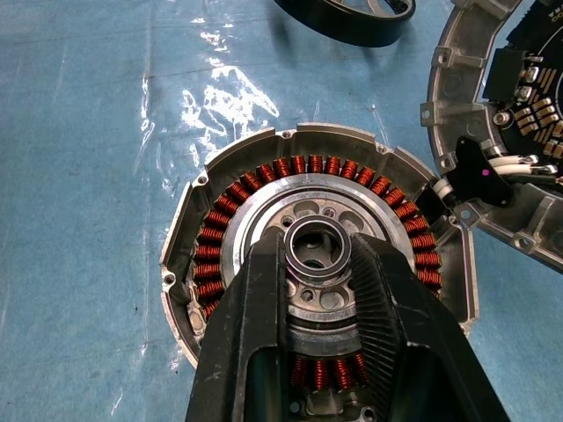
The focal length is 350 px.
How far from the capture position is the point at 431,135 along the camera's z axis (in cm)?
11.3

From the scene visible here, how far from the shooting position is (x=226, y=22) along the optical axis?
7.76 inches

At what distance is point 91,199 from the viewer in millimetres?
148

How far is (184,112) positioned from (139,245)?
70mm

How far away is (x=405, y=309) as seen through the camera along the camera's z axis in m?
0.065

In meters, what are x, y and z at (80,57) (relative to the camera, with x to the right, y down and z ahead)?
(-0.108, -0.085, 0.187)

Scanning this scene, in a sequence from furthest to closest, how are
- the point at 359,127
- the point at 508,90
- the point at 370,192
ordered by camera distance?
the point at 359,127, the point at 370,192, the point at 508,90

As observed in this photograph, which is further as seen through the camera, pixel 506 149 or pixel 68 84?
pixel 68 84

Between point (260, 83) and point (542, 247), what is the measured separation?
0.454 feet

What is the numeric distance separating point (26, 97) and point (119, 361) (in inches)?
5.67

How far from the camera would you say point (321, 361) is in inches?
3.53

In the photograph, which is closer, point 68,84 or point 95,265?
point 95,265

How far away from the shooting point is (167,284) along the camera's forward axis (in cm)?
9.8

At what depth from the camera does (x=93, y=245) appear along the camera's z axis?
139 millimetres

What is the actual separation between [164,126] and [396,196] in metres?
0.112

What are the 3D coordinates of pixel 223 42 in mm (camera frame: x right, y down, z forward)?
(-29, -94, 190)

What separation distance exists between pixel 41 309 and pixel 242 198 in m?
0.087

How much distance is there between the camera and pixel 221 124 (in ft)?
0.539

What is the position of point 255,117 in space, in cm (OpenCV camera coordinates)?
(-1.0, -4.6, 16.6)

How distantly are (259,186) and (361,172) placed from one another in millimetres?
37

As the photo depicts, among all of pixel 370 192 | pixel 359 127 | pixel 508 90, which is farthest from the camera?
pixel 359 127

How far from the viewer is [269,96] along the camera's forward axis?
17.3 cm

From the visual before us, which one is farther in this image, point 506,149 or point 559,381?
point 559,381
